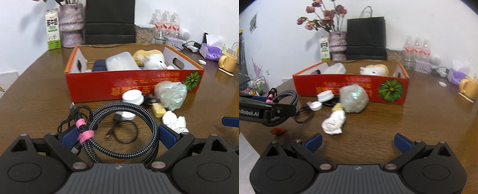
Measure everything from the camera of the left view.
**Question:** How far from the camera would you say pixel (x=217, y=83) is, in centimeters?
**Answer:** 39.5 centimeters

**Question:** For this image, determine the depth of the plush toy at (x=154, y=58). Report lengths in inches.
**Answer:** 14.4 inches

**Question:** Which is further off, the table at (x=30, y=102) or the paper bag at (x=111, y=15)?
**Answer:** The paper bag

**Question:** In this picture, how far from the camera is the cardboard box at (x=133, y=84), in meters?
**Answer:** 0.280 meters

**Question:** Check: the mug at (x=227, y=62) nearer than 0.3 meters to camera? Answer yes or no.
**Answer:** No

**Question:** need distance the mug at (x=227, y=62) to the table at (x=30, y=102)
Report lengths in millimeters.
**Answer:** 813 millimeters

